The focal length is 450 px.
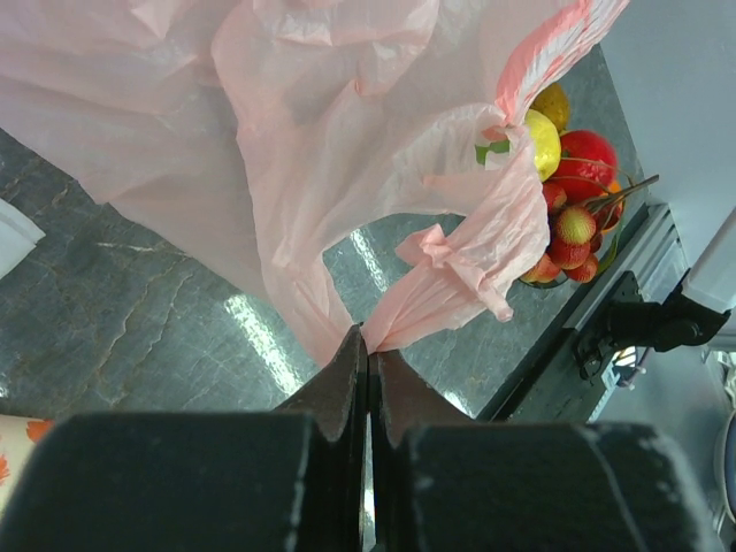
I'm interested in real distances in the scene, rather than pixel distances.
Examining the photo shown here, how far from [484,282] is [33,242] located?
269mm

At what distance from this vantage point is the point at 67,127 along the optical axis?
0.26m

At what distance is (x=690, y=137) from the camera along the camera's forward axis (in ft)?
2.35

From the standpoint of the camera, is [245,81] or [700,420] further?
[700,420]

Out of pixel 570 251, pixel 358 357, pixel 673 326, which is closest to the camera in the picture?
pixel 358 357

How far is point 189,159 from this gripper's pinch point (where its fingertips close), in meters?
0.18

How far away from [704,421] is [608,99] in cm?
62.3

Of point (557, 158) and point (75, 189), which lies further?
point (557, 158)

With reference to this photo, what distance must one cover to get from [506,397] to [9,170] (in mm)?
491

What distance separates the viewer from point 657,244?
77.0cm

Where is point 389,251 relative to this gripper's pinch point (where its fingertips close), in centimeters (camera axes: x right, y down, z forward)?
(1.5, -4.3, 27.7)

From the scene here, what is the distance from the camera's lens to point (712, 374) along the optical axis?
0.88 metres

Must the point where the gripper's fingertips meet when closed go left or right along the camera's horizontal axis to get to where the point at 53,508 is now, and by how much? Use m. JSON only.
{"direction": "left", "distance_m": 0.019}

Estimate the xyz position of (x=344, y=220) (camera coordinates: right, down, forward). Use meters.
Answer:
(-0.012, -0.023, 0.182)

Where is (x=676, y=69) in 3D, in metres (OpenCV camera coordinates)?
(0.459, -0.316, 0.677)

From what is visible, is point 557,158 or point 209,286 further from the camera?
point 557,158

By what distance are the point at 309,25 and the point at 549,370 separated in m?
0.49

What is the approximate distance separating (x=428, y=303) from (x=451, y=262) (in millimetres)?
13

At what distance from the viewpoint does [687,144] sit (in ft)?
2.38

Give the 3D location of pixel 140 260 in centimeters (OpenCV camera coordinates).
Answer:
(-15.8, -1.2, 30.2)

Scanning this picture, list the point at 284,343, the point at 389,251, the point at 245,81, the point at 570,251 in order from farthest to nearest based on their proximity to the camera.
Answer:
the point at 570,251 → the point at 389,251 → the point at 284,343 → the point at 245,81

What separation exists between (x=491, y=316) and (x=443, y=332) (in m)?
0.08

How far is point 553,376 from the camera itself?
0.57 meters

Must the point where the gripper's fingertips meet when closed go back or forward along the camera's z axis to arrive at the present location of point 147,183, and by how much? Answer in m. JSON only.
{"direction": "forward", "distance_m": 0.128}

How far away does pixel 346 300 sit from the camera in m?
0.40

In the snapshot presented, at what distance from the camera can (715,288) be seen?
0.50 m

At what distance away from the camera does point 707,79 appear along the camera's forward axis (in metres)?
0.66
